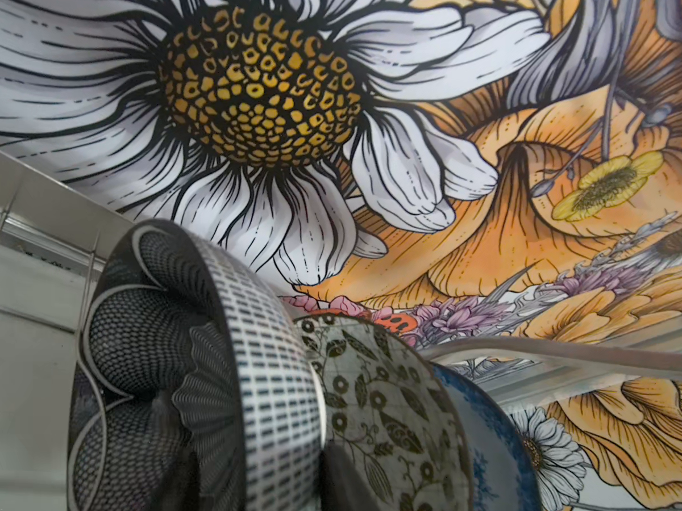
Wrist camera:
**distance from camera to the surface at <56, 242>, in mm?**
roughly 143 millimeters

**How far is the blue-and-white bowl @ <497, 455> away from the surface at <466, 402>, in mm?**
roughly 27 millimeters

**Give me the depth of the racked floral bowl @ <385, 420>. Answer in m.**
roughly 0.201 meters

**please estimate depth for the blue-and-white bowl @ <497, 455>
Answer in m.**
roughly 0.225 meters

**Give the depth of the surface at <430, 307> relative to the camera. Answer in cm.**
roughly 40.6 centimeters

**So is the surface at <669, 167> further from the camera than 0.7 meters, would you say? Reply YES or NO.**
NO

